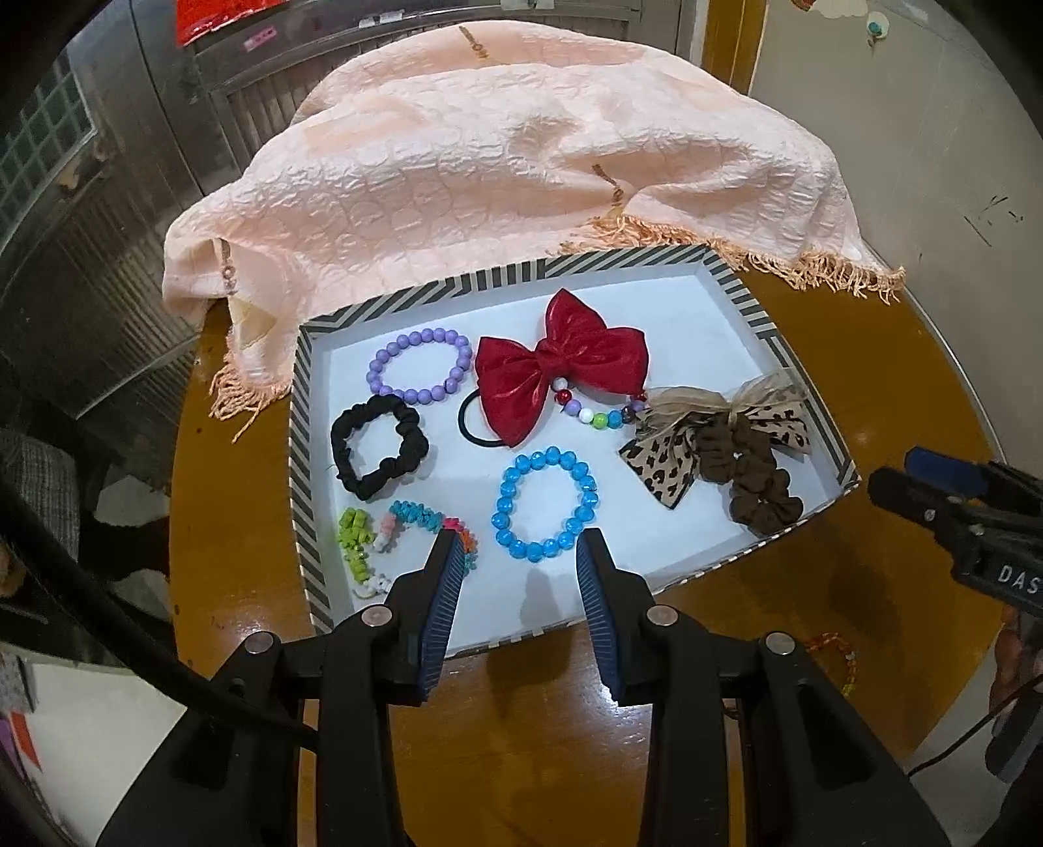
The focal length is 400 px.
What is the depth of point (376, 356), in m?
0.262
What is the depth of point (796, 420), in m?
0.227
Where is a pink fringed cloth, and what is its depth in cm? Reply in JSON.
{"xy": [450, 151], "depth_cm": 24.2}
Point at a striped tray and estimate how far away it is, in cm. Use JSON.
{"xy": [708, 330], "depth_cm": 28.1}
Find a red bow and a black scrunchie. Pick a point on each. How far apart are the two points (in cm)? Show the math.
Red bow: pixel (581, 348), depth ~ 24.0 cm
Black scrunchie: pixel (414, 445), depth ~ 22.5 cm
Gap across the image ~ 11.4 cm
Depth gap = 24.0 - 22.5 = 1.5 cm
Straight-line distance = sqrt(gap across the image**2 + depth gap**2) = sqrt(11.4**2 + 1.5**2) = 11.5 cm
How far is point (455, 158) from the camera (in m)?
0.247
